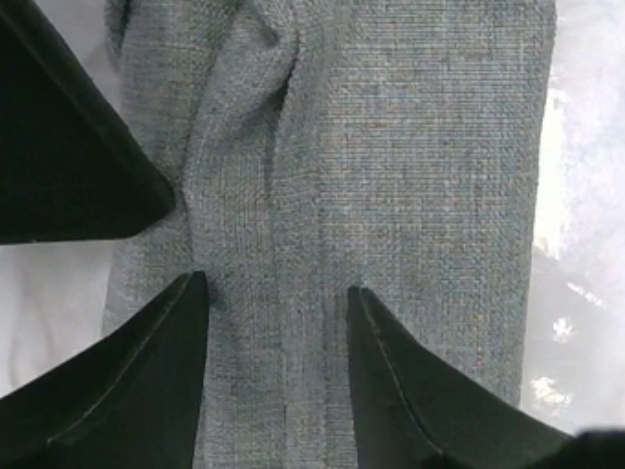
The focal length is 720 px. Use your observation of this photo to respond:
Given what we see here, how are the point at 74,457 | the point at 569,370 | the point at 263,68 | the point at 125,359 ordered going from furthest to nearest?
the point at 569,370
the point at 263,68
the point at 125,359
the point at 74,457

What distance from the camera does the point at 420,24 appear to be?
0.148 m

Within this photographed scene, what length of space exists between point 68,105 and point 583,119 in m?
0.110

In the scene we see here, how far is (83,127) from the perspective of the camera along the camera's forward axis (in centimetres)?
11.8

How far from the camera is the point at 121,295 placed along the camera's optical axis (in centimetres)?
16.4

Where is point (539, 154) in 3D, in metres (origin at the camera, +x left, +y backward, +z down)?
(-0.050, -0.159, -0.018)

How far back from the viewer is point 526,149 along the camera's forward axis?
0.505 ft

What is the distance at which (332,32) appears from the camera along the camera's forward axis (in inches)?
5.76

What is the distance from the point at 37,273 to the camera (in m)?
0.170

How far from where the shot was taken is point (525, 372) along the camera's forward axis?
0.174m

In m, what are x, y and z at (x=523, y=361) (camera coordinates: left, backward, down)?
(-0.049, -0.169, 0.030)

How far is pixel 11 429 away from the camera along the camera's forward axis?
0.075 meters

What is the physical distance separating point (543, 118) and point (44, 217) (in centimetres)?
10.5

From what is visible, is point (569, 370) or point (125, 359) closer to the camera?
point (125, 359)

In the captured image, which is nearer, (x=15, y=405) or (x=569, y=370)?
(x=15, y=405)

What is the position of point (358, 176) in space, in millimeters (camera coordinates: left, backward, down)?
(-10, -152, -12)

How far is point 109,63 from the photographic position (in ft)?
0.522

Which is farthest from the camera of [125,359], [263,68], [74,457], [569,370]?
[569,370]

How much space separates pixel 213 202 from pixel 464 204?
5.4cm

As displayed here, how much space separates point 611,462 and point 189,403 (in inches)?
4.21

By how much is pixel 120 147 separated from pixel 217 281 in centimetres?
4.4

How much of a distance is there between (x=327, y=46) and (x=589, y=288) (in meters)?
0.083
